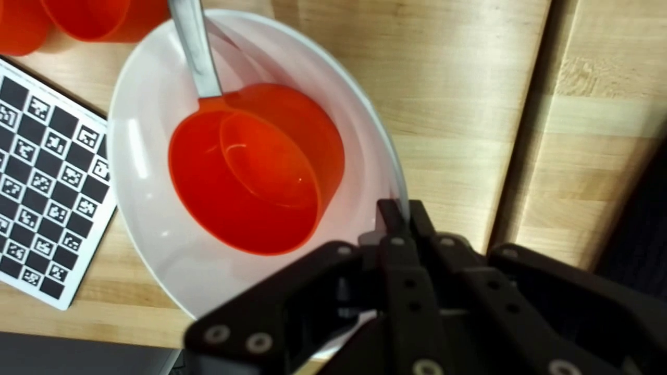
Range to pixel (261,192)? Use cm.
About 23.1cm.
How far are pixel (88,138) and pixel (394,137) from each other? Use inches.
9.6in
